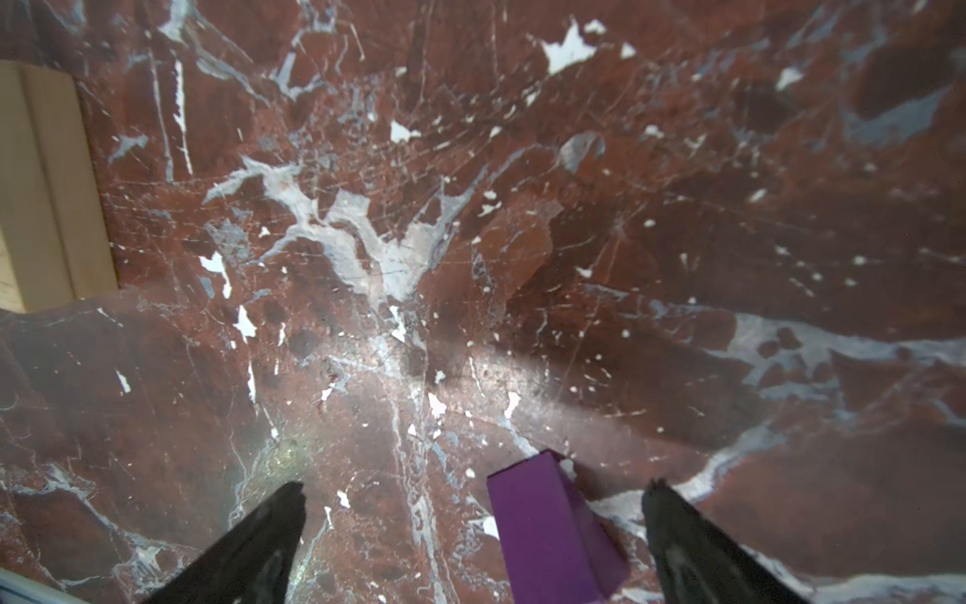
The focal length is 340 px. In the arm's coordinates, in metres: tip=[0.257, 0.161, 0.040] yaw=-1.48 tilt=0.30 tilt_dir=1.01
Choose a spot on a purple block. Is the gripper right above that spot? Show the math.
Purple block: pixel (549, 534)
Spot straight below the gripper: (487, 424)
Offset right in the picture ≈ 0.024 m
Offset up in the picture ≈ -0.025 m
Picture right, in the arm's axes = (cos(yaw), sin(yaw)) = (cos(-1.48), sin(-1.48)) = (0.091, -0.996)
Picture up, in the arm's axes = (-sin(yaw), cos(yaw)) = (0.996, 0.091)
Move = offset right × picture right + offset up × picture up = 0.024 × (0.091, -0.996) + (-0.025) × (0.996, 0.091) = (-0.023, -0.026) m
Goal = tip + move = (0.257, 0.161) + (-0.023, -0.026) = (0.234, 0.135) m
Length of the move = √((-0.023)² + (-0.026)²) = 0.035 m
Lined up (within 0.02 m)? 0.035 ≥ 0.02, so no
